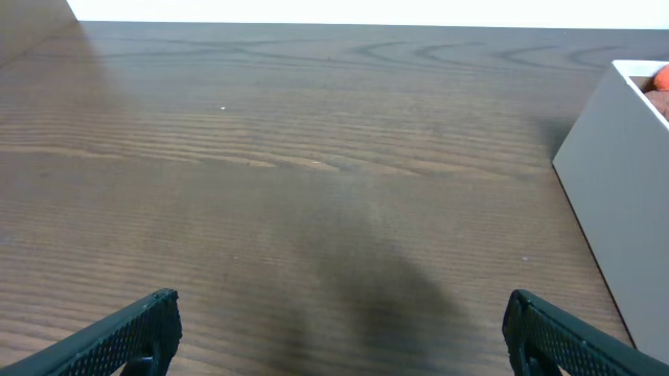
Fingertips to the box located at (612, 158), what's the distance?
24.2cm away.

